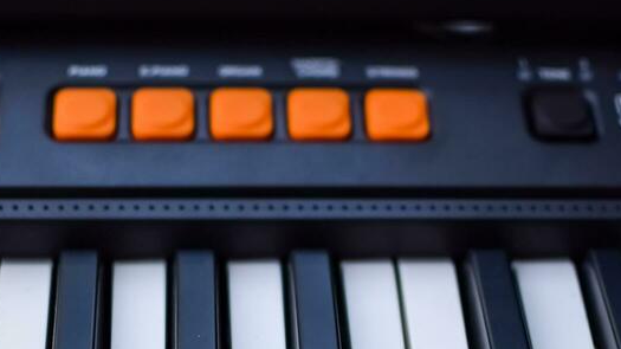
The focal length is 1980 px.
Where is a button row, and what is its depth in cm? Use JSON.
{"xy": [239, 112], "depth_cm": 35.7}
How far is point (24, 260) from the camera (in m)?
0.36
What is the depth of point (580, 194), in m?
0.36
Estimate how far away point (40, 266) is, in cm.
35.7
